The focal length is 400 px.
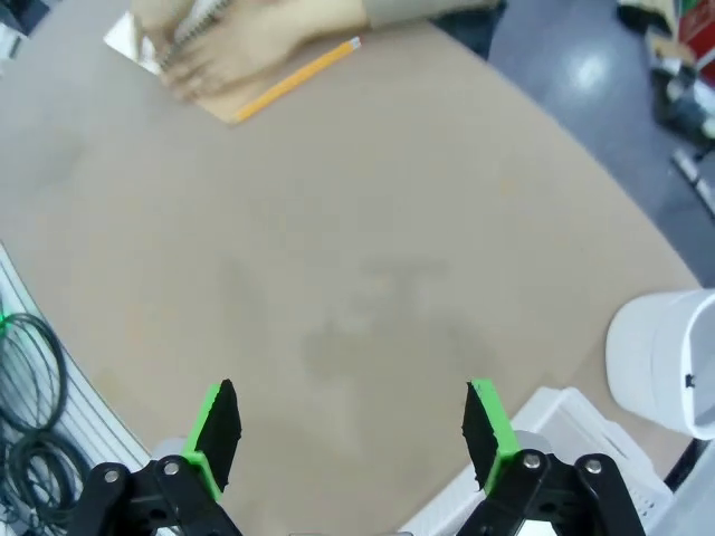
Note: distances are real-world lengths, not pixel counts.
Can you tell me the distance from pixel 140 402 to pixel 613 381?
528 millimetres

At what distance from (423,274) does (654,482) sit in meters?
0.34

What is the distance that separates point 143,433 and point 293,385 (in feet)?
0.66

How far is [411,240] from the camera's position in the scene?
402 mm

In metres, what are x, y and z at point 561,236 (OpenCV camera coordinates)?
(0.217, -0.045, 0.394)

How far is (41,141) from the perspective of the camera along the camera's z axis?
1.438 feet

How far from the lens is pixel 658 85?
1285mm

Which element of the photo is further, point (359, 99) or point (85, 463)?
point (85, 463)

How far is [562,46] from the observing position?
1.32 metres

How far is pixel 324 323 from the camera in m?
0.40

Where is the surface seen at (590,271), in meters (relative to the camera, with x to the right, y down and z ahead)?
(0.252, -0.007, 0.390)

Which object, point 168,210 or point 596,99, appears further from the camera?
point 596,99

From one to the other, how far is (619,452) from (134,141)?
65.2 centimetres

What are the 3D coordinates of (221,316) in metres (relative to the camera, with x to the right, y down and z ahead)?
(-0.143, 0.040, 0.409)

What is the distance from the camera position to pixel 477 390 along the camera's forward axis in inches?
4.77

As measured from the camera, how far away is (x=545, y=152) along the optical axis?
1.312 ft

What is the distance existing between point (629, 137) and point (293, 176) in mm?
1506

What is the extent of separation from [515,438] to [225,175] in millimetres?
400

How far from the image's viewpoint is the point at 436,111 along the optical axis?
40.8 centimetres

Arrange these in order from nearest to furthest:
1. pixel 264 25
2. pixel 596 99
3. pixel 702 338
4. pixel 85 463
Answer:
pixel 702 338 < pixel 264 25 < pixel 85 463 < pixel 596 99

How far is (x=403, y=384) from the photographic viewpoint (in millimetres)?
395

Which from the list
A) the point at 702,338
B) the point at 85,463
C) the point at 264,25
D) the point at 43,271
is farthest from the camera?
the point at 85,463

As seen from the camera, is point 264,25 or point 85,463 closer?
point 264,25
